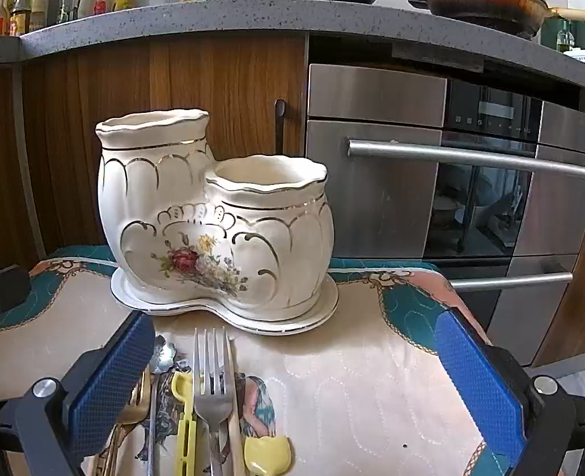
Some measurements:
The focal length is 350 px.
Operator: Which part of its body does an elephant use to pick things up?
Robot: An elephant uses its trunk to pick things up.
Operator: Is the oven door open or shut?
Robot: Shut
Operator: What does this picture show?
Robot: A gripper with blue pads reaches over a kitchen table holding several utensils and a cream floral ceramic holder, with a built-in oven behind.
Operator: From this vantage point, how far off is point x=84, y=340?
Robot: 22.6 cm
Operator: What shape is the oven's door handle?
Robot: A long, straight bar
